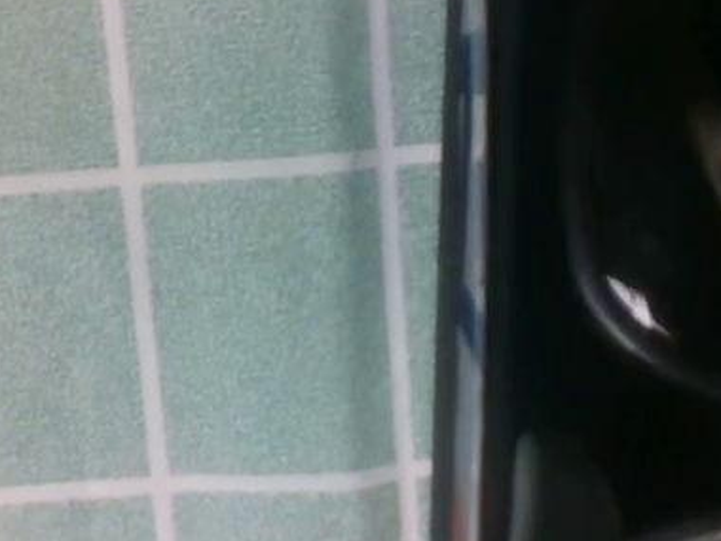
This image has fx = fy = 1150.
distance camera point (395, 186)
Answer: 17.8 centimetres
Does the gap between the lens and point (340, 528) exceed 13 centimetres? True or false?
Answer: True
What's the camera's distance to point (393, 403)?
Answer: 18.3 centimetres
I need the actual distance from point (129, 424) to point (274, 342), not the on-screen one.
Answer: 2.7 centimetres
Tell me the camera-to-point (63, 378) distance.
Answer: 18.3 centimetres
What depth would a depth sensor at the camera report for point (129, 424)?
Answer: 18.3 centimetres
